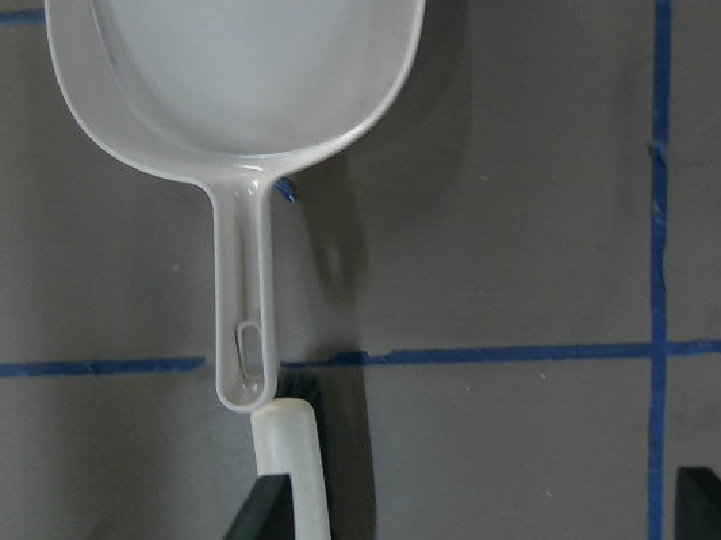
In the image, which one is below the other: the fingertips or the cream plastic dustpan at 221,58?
the fingertips

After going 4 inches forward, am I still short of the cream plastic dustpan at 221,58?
yes

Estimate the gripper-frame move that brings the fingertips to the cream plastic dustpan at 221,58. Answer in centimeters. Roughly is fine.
left by 15 / up by 16 / forward by 26

